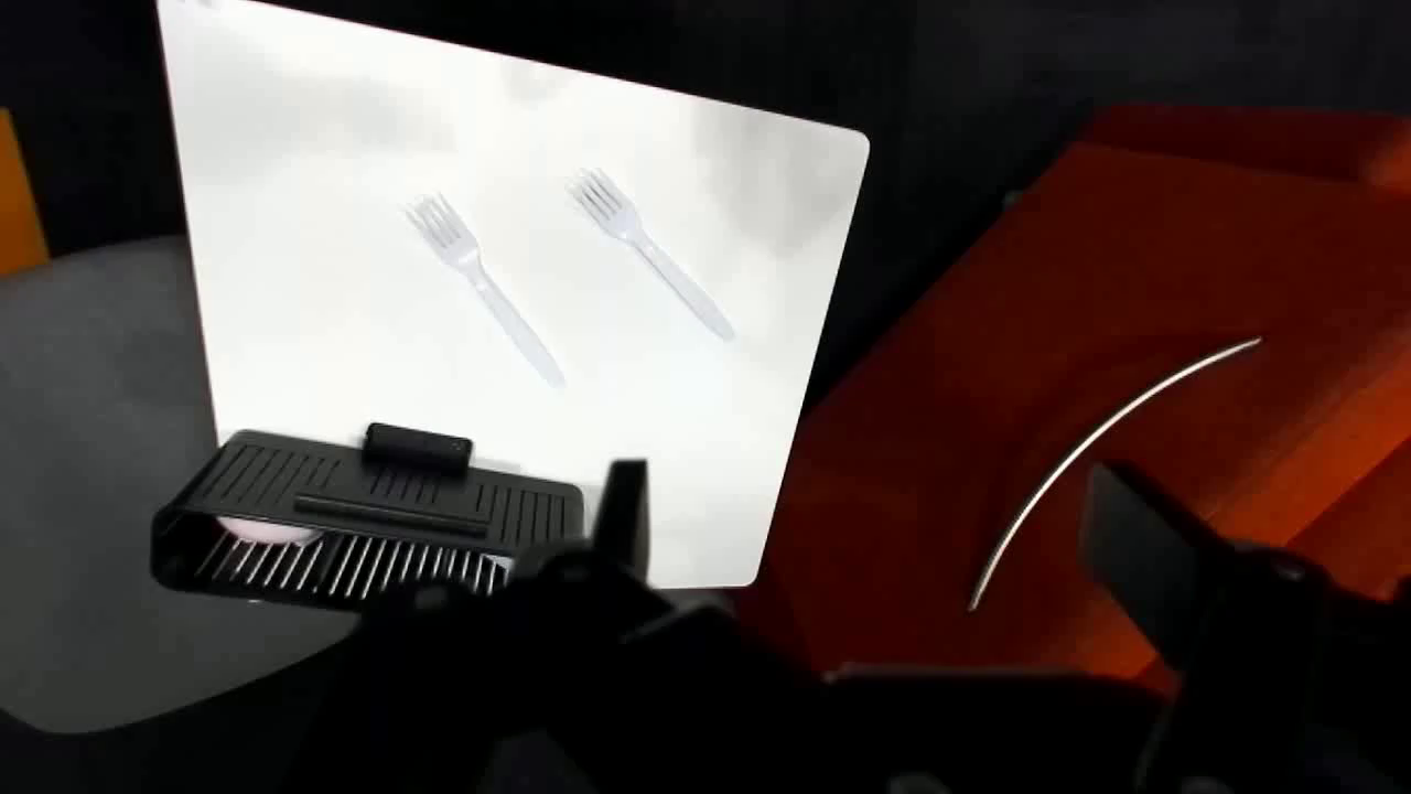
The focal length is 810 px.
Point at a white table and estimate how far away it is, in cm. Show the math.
Pixel: (331, 221)
Endpoints: (190, 235), (811, 370)
Size in pixels = sqrt((811 - 190)^2 + (370 - 235)^2) = 636 px
True size: about 44.4 cm
Distance = focal length * true size / size in pixels = 810 * 44.4 / 636 = 56.5 cm
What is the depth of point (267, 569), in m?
0.53
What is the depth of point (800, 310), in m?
0.62
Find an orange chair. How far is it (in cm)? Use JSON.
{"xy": [1103, 275], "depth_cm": 91.6}
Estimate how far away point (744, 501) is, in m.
0.68
